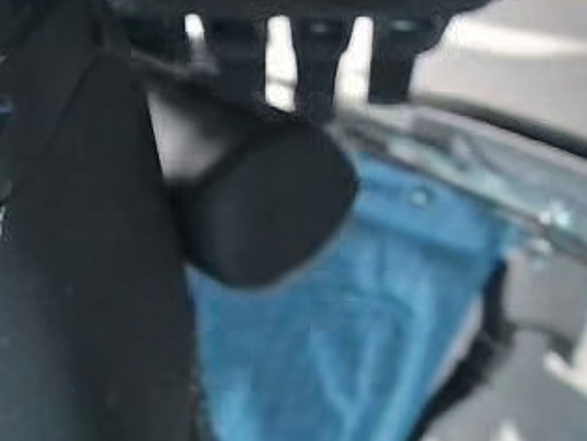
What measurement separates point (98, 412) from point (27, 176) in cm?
3.5

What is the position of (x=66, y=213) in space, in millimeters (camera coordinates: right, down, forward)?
(-27, -1, 64)

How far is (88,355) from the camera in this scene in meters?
0.072

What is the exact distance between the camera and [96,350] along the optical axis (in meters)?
0.072

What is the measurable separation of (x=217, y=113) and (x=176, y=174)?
0.012 metres

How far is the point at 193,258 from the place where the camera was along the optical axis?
88mm

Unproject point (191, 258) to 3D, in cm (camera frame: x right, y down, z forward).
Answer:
(-1.6, 0.6, 8.8)

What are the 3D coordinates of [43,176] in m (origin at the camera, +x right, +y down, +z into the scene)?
(-0.028, -0.005, 0.060)

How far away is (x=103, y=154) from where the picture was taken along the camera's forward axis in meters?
0.067

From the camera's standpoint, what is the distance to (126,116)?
69 mm

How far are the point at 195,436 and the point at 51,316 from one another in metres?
0.040

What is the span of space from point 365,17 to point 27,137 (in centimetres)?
5.4

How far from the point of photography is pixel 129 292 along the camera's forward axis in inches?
2.96

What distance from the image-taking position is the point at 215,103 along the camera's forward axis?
86 mm

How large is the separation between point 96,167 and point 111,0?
0.026 metres

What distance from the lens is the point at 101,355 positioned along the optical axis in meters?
0.073

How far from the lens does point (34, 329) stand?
66 millimetres
